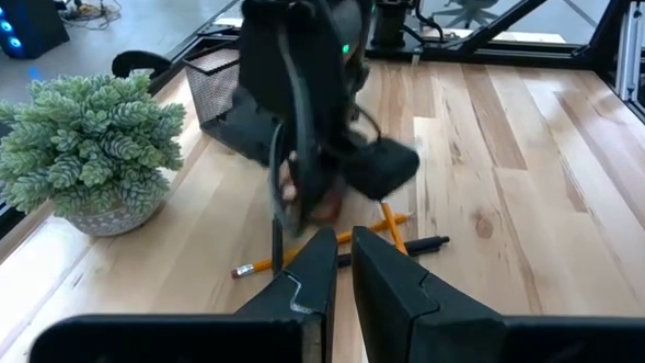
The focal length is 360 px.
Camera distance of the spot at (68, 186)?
27.9 centimeters
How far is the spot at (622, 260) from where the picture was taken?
32.3 centimeters
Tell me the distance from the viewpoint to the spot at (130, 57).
56.4 centimeters
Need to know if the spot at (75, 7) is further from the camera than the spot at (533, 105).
Yes
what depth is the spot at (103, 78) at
29.5 centimeters
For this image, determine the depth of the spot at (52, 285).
30.1 centimeters
